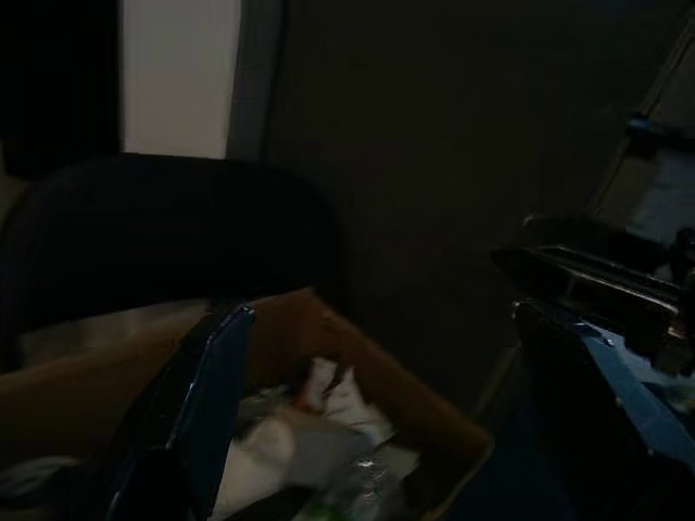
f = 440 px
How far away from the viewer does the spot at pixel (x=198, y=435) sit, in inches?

3 in.

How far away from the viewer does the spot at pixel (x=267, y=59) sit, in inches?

Estimated at 26 in.

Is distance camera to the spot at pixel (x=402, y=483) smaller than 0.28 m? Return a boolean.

false

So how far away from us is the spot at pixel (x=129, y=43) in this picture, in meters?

I'd estimate 0.60 m.

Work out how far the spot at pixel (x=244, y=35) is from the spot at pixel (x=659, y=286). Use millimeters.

Just about 582 mm.

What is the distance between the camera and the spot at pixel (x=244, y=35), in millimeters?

580 mm from the camera.

